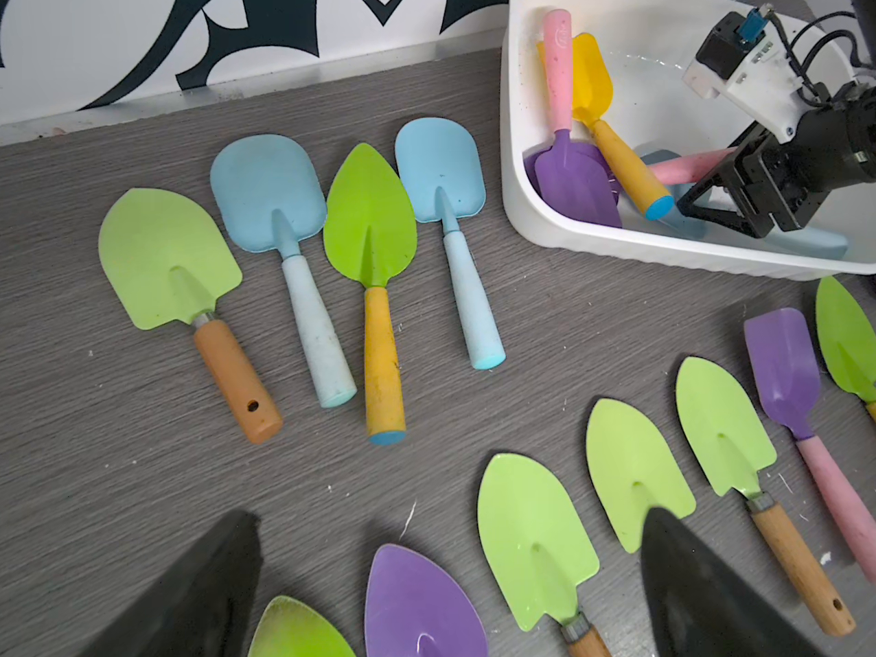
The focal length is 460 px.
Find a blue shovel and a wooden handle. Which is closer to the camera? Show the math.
Blue shovel: pixel (263, 175), depth ~ 34.3 cm
Wooden handle: pixel (255, 409), depth ~ 28.4 cm
Comparison: 28.4 < 34.3
Closer: wooden handle
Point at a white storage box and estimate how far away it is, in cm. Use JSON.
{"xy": [648, 20], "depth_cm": 44.9}
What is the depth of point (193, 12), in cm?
33.8
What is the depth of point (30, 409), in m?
0.281
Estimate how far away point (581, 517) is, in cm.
33.4
